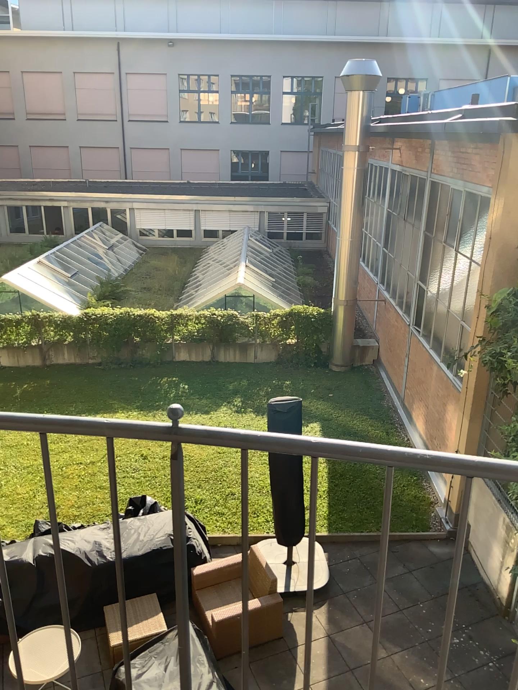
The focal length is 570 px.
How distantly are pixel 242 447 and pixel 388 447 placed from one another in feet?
0.86

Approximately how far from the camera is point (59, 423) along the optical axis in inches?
41.1

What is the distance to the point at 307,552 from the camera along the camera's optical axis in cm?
106

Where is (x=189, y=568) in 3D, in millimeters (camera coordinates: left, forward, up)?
(141, 1138, -448)

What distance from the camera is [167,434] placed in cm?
102

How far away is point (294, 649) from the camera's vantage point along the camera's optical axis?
3.71 ft

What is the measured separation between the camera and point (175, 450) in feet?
3.40

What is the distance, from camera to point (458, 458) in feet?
3.05

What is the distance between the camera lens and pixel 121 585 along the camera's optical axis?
1.15m

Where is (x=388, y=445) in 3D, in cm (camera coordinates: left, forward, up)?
(-36, 161, -28)

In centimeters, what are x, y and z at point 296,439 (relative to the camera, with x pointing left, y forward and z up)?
(-6, 99, -17)

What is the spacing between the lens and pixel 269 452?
1.01 metres

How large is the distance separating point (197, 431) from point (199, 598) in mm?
378

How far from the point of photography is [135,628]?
1176 mm
